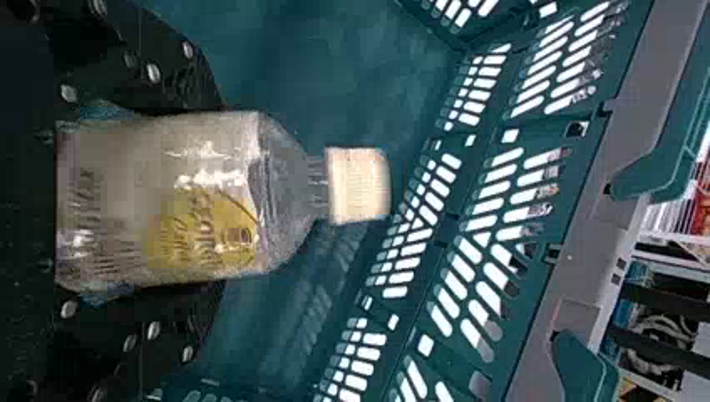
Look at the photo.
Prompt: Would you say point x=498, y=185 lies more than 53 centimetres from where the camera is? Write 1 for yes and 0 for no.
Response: 0

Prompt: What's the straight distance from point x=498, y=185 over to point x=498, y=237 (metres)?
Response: 0.043 metres.

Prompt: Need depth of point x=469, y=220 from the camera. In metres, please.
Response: 0.277 metres.

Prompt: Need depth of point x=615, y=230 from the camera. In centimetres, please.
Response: 18.2 centimetres.

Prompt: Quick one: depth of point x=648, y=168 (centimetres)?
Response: 18.1 centimetres.

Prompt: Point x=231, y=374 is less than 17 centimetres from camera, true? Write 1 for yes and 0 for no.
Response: 0

